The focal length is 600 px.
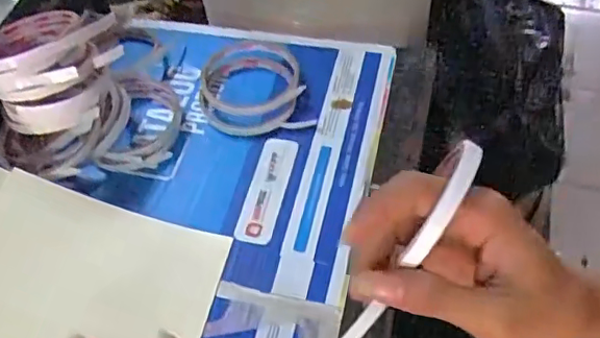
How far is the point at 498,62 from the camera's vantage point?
0.86 metres

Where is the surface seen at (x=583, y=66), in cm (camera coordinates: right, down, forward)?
(73.7, -26.7, 157.2)

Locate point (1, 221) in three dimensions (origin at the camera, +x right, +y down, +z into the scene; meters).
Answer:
(-0.219, 0.039, 0.431)

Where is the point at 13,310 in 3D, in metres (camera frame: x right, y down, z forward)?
(-0.210, 0.104, 0.432)

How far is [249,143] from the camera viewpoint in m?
0.47

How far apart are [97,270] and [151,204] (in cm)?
8.3

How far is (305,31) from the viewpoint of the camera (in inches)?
24.99

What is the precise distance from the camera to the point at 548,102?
87.0cm

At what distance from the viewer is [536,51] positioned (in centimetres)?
88.7

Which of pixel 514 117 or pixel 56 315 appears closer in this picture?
pixel 56 315

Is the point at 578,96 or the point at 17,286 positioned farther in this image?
the point at 578,96

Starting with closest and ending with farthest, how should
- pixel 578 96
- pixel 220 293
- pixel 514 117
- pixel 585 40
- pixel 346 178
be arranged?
pixel 220 293 → pixel 346 178 → pixel 514 117 → pixel 578 96 → pixel 585 40

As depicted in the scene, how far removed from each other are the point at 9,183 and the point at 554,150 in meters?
0.71

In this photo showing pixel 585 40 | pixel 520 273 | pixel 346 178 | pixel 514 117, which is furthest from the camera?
pixel 585 40

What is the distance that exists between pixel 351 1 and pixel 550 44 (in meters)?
0.43

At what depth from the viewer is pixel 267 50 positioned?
521 millimetres

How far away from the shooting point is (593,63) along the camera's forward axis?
5.218ft

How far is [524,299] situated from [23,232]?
0.34 meters

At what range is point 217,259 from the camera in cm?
41.5

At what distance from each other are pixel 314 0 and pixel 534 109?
1.383 feet

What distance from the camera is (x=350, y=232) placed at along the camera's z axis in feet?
0.96

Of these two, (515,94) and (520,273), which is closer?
(520,273)
